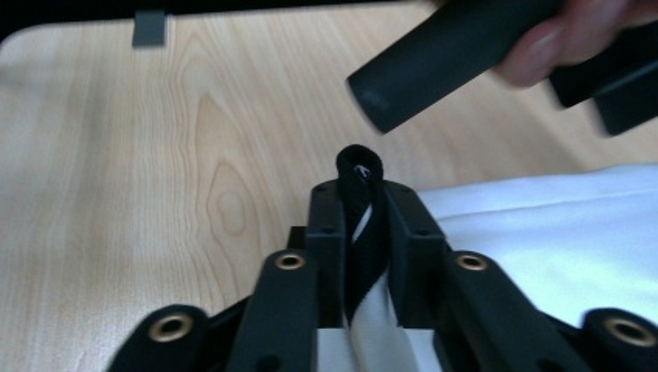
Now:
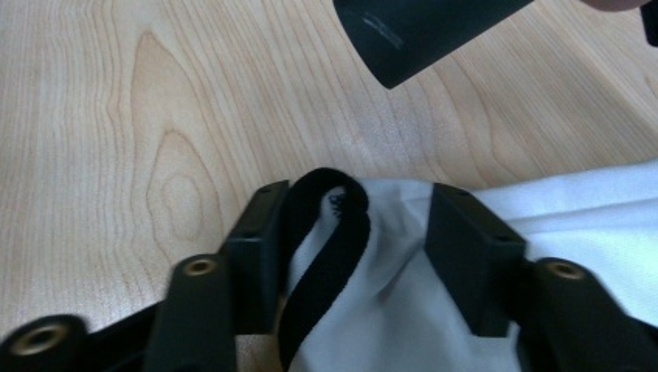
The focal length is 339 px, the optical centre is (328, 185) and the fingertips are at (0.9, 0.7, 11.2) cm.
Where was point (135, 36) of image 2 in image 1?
[198, 97]
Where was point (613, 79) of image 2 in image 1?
[556, 131]
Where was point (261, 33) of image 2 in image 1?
[287, 96]
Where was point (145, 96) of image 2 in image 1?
[204, 139]
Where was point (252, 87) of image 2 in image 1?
[280, 133]
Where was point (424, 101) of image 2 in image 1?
[405, 145]
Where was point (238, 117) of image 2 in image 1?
[269, 153]
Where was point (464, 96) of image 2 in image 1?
[436, 142]
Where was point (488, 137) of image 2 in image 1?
[453, 170]
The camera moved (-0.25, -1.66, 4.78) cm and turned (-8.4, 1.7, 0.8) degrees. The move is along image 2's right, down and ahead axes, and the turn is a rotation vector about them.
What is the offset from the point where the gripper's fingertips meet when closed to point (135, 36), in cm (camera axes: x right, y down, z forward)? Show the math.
In image 1: (198, 97)
Lens distortion: small
Corrected for the turn = (198, 97) rotated by (8.4, -1.7, -0.8) degrees = (178, 42)
Disparity in x = 178 - 135 = 43 px
Pixels from centre = 178 - 328 = -150 px
Depth = (focal length * move right - pixels from centre * move ahead) / disparity = (339 * (-0.25) - (-150) * 4.78) / 43 = (-84.75 - (-717)) / 43 = 632.25 / 43 = 14.7 cm
Right of the camera ≈ -8.5 cm
Down from the camera ≈ -6.6 cm
Offset = (right, down, depth) - fingertips = (-8.5, -6.6, 14.7) - (0.9, 0.7, 11.2) = (-9.4, -7.3, 3.5) cm
Between the fingers? no
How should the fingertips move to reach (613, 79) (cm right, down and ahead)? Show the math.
In image 1: (556, 131)
Lens distortion: small
Corrected for the turn = (556, 131) rotated by (8.4, -1.7, -0.8) degrees = (548, 77)
Disparity in x = 548 - 613 = -65 px
Pixels from centre = 548 - 328 = 220 px
Depth = (focal length * move right - pixels from centre * move ahead) / disparity = (339 * (-0.25) - 220 * 4.78) / (-65) = (-84.75 - 1051.6) / (-65) = -1136.35 / (-65) = 17.5 cm
Right of the camera ≈ 14.9 cm
Down from the camera ≈ -5.5 cm
Offset = (right, down, depth) - fingertips = (14.9, -5.5, 17.5) - (0.9, 0.7, 11.2) = (14.0, -6.2, 6.3) cm
Between the fingers? no
